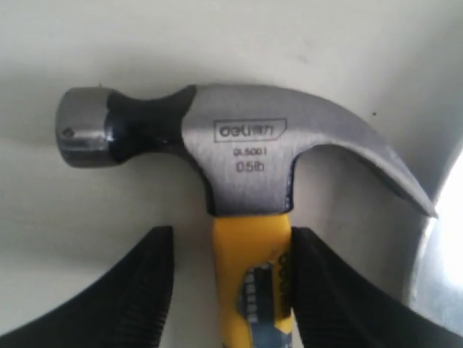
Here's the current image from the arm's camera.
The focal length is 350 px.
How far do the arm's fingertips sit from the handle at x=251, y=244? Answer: 14 millimeters
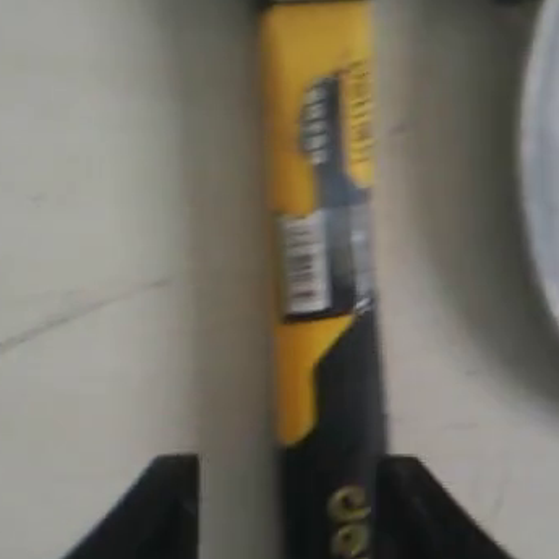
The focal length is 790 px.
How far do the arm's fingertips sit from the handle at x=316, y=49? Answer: 109 millimeters
